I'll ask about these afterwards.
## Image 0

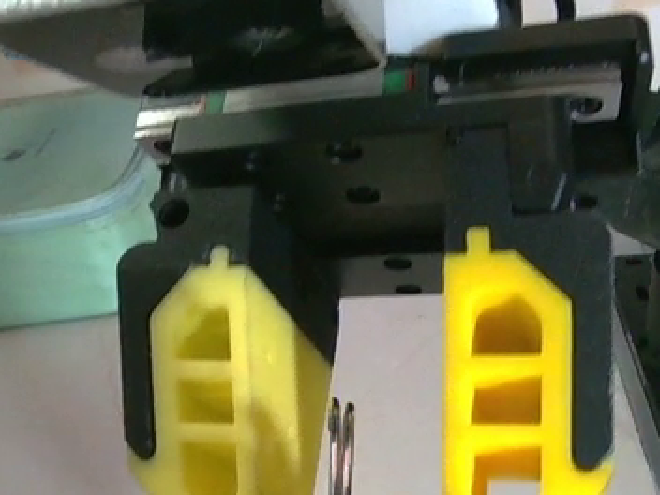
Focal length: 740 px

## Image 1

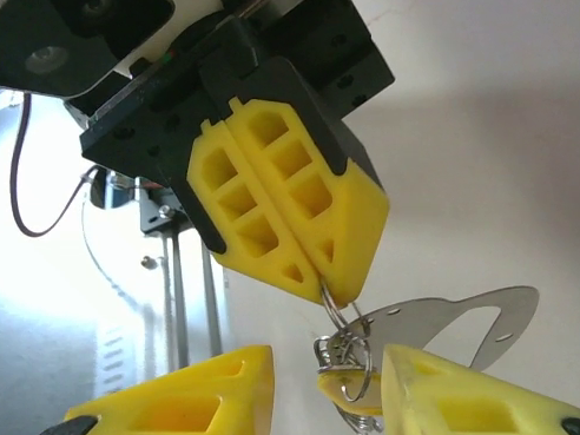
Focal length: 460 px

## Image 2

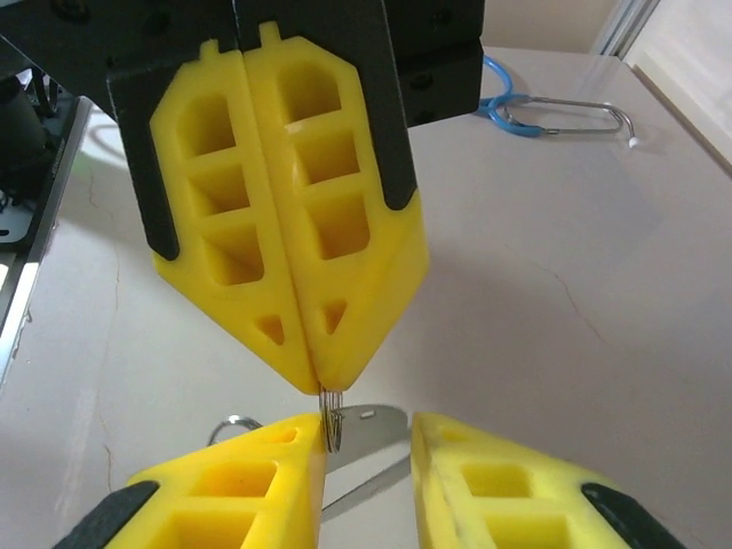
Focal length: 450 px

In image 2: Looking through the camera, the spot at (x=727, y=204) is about 49.8 cm away.
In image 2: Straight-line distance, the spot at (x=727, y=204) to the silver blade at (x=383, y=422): 47.9 cm.
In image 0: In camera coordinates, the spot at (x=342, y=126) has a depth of 12.9 cm.
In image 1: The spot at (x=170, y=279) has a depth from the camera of 42.1 cm.
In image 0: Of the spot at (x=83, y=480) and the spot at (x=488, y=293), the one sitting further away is the spot at (x=83, y=480).
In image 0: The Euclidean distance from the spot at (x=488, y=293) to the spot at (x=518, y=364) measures 1.2 cm.
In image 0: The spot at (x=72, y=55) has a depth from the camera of 9.2 cm.
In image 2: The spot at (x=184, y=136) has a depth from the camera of 8.2 cm.
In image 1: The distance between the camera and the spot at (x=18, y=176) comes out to 60.5 cm.
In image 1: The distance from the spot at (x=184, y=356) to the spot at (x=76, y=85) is 29.3 cm.
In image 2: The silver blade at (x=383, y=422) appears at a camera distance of 29.1 cm.
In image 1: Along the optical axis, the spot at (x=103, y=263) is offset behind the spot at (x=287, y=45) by 31.0 cm.
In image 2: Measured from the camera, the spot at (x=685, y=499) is 29.1 cm away.
